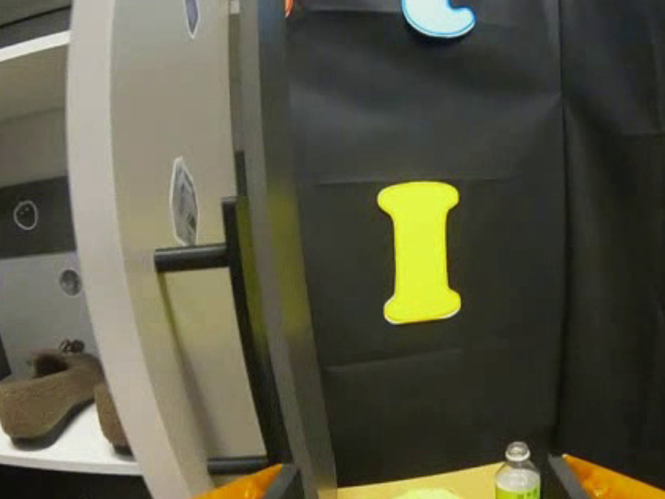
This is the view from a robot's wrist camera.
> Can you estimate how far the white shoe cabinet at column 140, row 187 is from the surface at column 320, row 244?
83 centimeters
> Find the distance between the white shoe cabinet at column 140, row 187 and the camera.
17 centimeters
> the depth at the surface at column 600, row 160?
94 centimeters
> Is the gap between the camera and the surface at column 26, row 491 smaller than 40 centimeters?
no
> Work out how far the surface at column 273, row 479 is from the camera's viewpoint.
14 centimeters
